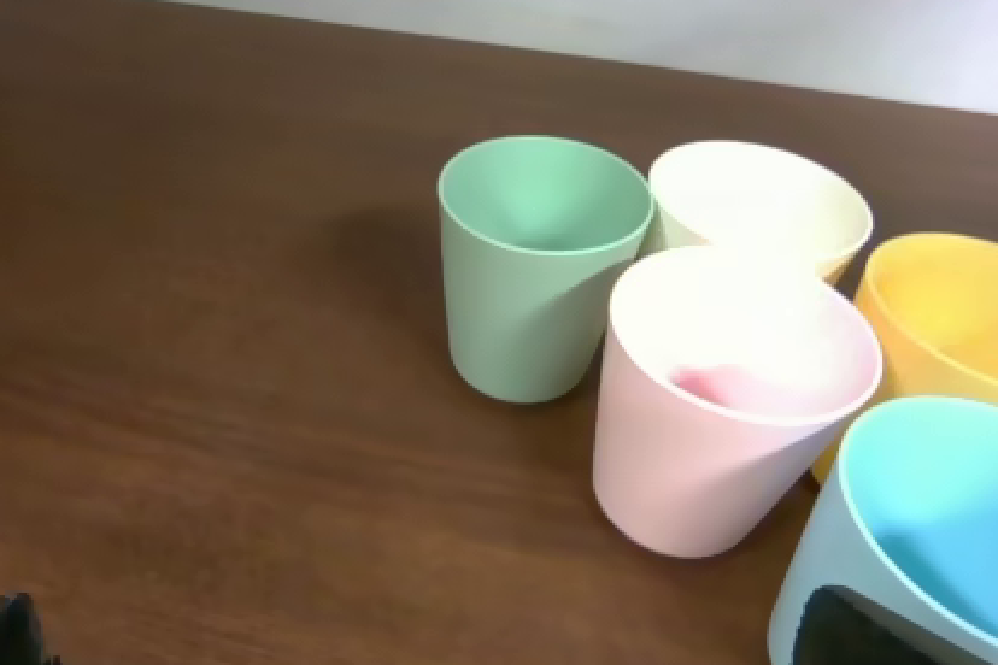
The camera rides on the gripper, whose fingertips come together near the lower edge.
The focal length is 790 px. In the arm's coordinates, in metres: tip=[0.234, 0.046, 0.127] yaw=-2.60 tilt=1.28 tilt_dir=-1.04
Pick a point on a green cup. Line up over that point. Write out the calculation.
Green cup: at (543, 198)
Where the gripper would land: below the image
Gap right in the image ≈ 0.048 m
Gap up in the image ≈ 0.224 m
Image right, in the arm's axes = (cos(yaw), sin(yaw)) = (cos(-2.60), sin(-2.60)) = (-0.857, -0.516)
Image up, in the arm's axes = (-sin(yaw), cos(yaw)) = (0.516, -0.857)
Move = gap right * image right + gap up * image up = 0.048 * (-0.857, -0.516) + 0.224 * (0.516, -0.857) = (0.074, -0.217) m
New position = tip + move = (0.234, 0.046) + (0.074, -0.217) = (0.308, -0.171) m
Length of the move = sqrt(0.074^2 + (-0.217)^2) = 0.229 m
Already lined up (within 0.02 m)? 0.229 >= 0.02, so no
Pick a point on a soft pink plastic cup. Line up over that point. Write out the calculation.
Soft pink plastic cup: at (743, 365)
Where the gripper would land: below the image
Gap right in the image ≈ 0.113 m
Gap up in the image ≈ 0.149 m
Image right, in the arm's axes = (cos(yaw), sin(yaw)) = (cos(-2.60), sin(-2.60)) = (-0.857, -0.516)
Image up, in the arm's axes = (-sin(yaw), cos(yaw)) = (0.516, -0.857)
Move = gap right * image right + gap up * image up = 0.113 * (-0.857, -0.516) + 0.149 * (0.516, -0.857) = (-0.020, -0.186) m
New position = tip + move = (0.234, 0.046) + (-0.020, -0.186) = (0.214, -0.140) m
Length of the move = sqrt((-0.020)^2 + (-0.186)^2) = 0.187 m
Already lined up (within 0.02 m)? 0.187 >= 0.02, so no
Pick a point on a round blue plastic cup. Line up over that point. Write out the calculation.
Round blue plastic cup: at (984, 524)
Where the gripper would land: below the image
Gap right in the image ≈ 0.162 m
Gap up in the image ≈ 0.082 m
Image right, in the arm's axes = (cos(yaw), sin(yaw)) = (cos(-2.60), sin(-2.60)) = (-0.857, -0.516)
Image up, in the arm's axes = (-sin(yaw), cos(yaw)) = (0.516, -0.857)
Move = gap right * image right + gap up * image up = 0.162 * (-0.857, -0.516) + 0.082 * (0.516, -0.857) = (-0.097, -0.154) m
New position = tip + move = (0.234, 0.046) + (-0.097, -0.154) = (0.137, -0.108) m
Length of the move = sqrt((-0.097)^2 + (-0.154)^2) = 0.182 m
Already lined up (within 0.02 m)? 0.182 >= 0.02, so no
